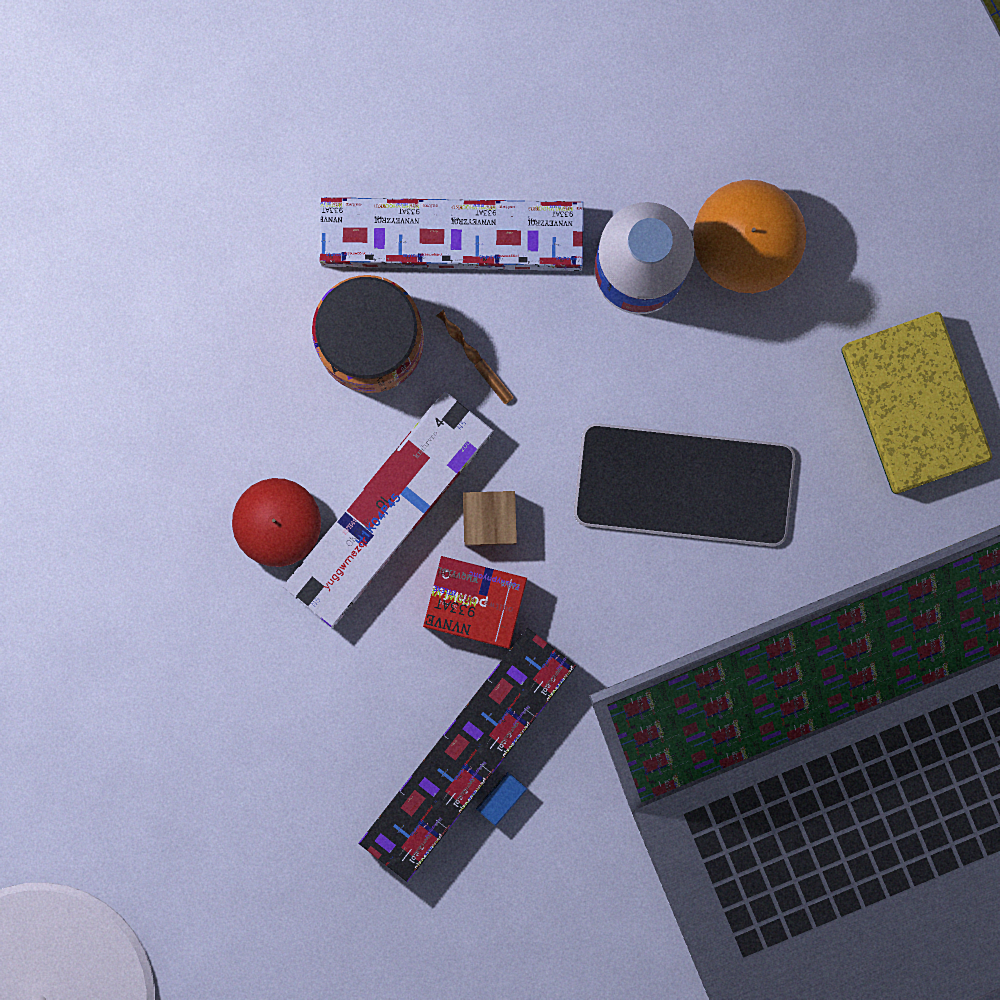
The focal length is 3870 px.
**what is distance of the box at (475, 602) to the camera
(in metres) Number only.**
2.75

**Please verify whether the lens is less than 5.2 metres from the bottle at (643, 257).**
yes

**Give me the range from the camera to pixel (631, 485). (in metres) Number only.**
2.79

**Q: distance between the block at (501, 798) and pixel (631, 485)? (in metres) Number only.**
0.24

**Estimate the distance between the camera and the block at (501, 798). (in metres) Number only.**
2.76

